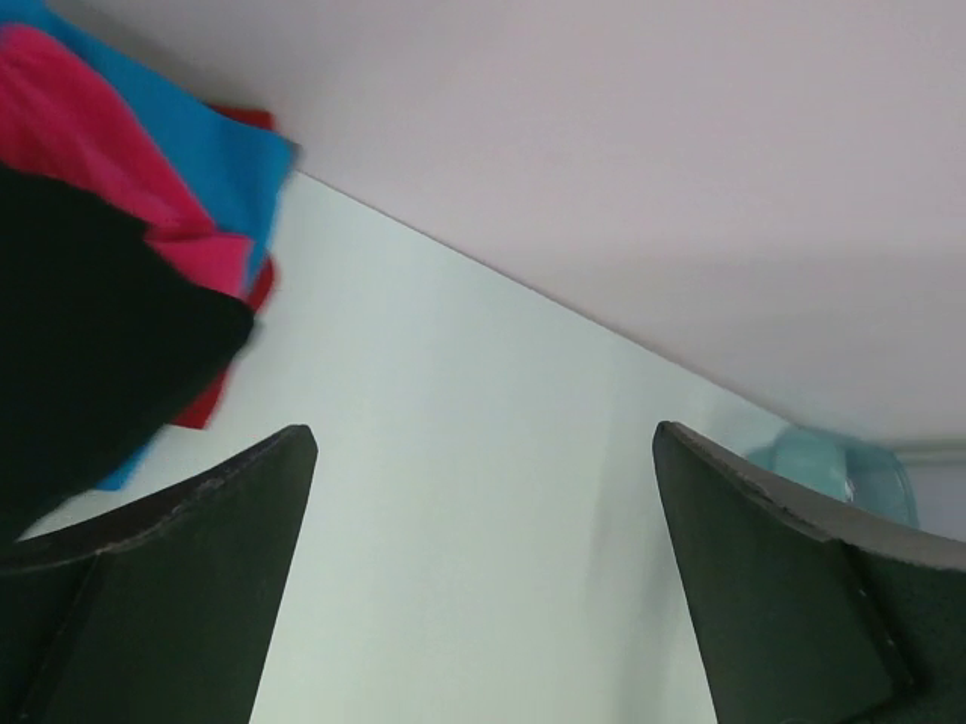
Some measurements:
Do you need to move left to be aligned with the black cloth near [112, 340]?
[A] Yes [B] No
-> A
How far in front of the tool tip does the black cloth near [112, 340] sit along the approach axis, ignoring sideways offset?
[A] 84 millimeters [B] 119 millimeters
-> B
